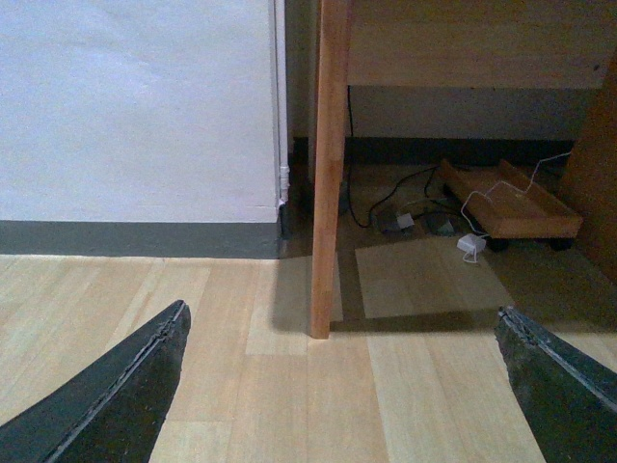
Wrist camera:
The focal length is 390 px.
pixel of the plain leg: (328,163)
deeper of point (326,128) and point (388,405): point (388,405)
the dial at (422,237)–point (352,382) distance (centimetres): no dial visible
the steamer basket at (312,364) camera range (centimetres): no steamer basket visible
